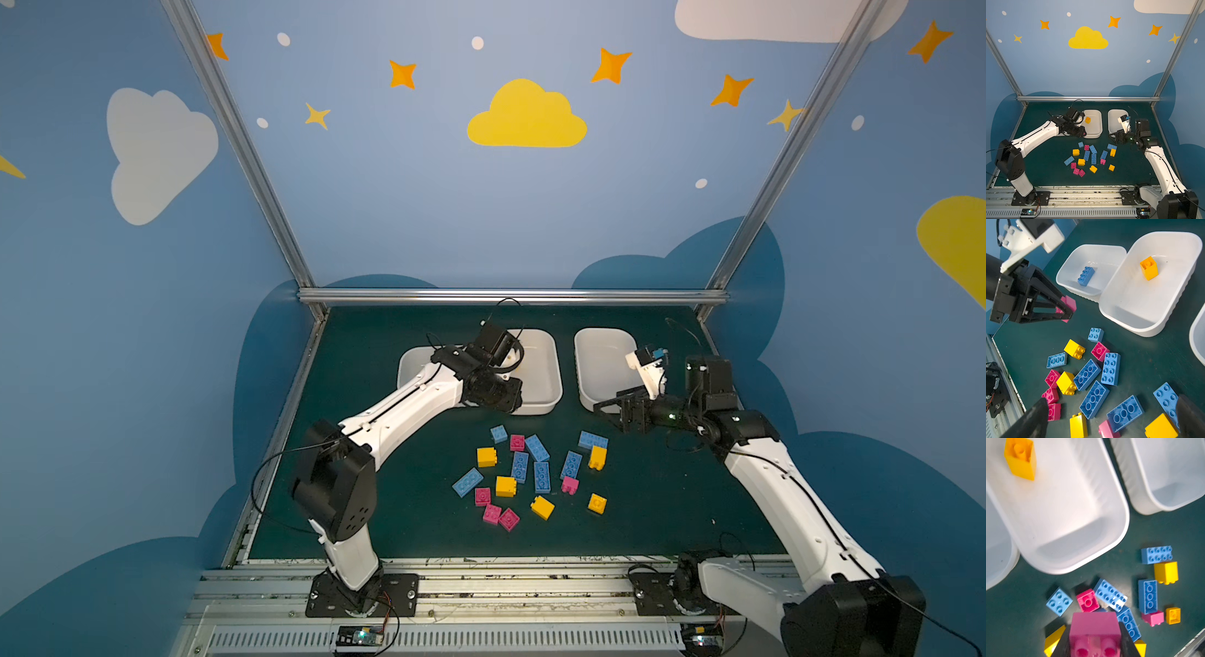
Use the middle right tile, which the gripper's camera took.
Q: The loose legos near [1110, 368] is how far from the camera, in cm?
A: 31
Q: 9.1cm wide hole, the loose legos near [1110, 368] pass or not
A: yes
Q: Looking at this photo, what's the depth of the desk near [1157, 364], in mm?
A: 293
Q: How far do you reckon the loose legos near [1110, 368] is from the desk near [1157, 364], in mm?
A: 100
